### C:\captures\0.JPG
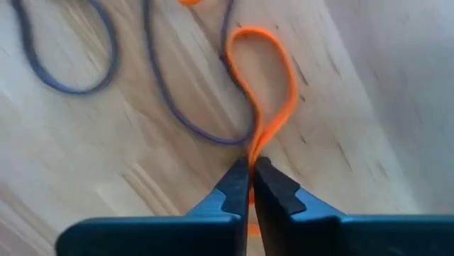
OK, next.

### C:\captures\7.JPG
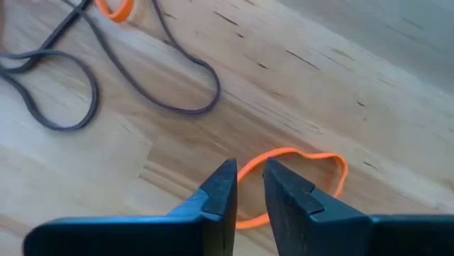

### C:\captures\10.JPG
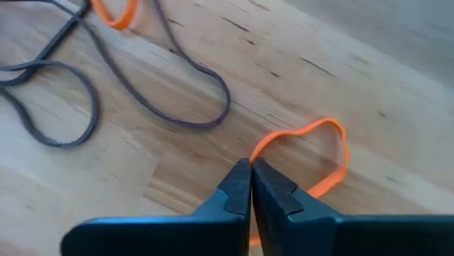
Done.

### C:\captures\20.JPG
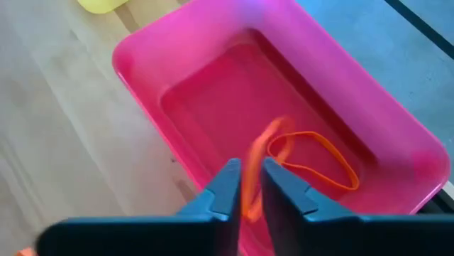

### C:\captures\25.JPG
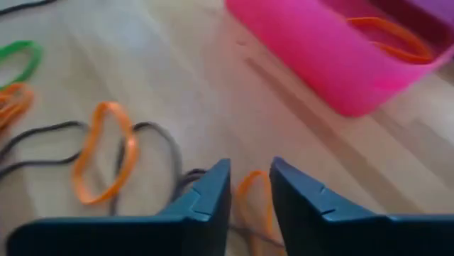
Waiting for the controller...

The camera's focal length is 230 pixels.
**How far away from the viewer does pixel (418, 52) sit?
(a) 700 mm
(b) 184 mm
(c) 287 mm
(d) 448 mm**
b

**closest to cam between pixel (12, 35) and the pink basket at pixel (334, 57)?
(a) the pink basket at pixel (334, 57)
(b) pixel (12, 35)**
a

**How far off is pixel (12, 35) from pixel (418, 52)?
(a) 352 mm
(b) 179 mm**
a

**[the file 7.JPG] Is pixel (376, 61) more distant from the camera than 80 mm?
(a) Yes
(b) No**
a

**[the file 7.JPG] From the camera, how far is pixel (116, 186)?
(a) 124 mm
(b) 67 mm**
a

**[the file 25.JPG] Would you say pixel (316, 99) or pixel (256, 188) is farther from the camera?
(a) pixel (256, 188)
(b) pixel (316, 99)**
b

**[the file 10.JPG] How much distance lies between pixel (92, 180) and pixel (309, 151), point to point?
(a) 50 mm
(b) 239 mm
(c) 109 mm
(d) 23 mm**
c

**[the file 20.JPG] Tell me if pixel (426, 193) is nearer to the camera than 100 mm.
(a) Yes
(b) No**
b

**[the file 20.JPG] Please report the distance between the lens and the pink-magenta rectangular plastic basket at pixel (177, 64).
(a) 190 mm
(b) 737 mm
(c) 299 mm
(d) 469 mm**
a

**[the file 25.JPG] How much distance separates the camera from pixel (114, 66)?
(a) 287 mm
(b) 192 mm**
b

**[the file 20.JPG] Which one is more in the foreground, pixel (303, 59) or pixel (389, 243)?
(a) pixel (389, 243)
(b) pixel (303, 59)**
a

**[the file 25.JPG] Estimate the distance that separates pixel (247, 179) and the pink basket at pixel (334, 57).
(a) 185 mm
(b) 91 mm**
b

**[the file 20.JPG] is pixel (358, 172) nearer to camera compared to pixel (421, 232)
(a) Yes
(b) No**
b

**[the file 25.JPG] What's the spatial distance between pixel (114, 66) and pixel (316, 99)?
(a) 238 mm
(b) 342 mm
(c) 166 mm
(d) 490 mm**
c

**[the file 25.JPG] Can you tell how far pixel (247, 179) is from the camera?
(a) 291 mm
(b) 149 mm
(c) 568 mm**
b

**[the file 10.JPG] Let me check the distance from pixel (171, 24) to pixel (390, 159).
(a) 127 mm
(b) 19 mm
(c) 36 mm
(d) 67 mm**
a

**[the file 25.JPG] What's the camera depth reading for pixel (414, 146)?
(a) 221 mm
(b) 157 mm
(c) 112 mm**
b

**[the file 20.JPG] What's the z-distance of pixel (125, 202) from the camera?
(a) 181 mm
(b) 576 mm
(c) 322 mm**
a

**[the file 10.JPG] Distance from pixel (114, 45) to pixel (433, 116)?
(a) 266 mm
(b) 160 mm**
b

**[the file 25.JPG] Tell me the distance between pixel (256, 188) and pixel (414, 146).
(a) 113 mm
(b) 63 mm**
a

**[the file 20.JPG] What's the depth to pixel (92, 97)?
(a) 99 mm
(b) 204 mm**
b

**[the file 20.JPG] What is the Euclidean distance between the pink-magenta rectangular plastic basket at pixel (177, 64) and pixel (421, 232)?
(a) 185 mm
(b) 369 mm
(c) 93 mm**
a

